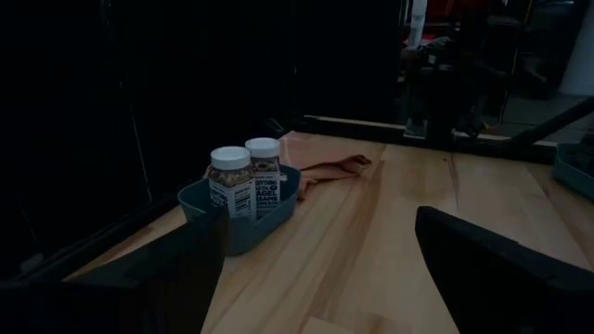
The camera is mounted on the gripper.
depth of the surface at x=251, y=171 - 14.3 inches.
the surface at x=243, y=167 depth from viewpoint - 13.6 inches.
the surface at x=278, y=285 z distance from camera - 12.2 inches.
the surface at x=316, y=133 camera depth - 32.3 inches.
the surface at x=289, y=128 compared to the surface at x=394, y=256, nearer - The surface at x=394, y=256.
